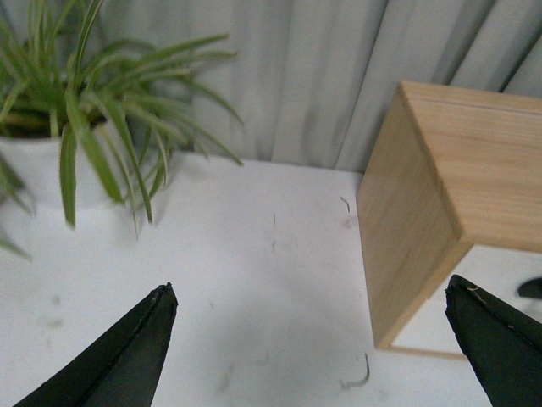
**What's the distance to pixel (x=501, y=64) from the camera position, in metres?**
About 0.451 m

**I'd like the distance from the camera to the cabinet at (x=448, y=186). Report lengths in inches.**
About 10.8 in

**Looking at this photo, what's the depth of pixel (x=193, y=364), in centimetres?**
About 35.6 cm

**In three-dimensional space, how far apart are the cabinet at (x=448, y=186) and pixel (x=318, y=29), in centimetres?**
About 28.1 cm

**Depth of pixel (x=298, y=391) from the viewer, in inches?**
About 13.7 in

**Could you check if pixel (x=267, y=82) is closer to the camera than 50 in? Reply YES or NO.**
YES

